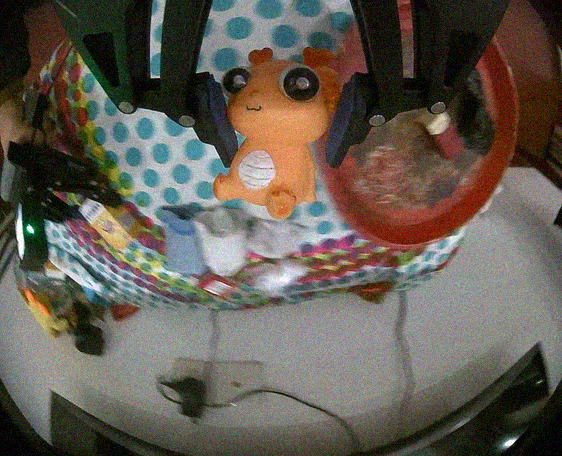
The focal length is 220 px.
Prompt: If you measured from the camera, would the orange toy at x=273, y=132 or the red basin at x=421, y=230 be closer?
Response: orange toy

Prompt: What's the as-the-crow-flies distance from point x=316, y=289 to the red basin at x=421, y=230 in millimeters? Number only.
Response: 211

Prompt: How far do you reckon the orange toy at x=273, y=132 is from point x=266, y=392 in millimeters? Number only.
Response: 368

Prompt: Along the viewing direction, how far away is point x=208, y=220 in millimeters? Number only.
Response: 234

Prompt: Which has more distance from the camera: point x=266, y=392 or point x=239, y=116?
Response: point x=266, y=392

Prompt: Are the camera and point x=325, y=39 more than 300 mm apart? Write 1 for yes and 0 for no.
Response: 0

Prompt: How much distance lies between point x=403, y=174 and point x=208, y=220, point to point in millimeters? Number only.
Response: 243

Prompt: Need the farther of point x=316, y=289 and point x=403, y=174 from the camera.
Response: point x=316, y=289

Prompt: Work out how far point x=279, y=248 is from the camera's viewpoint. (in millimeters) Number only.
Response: 241

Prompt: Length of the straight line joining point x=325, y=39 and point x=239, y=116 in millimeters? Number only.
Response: 147

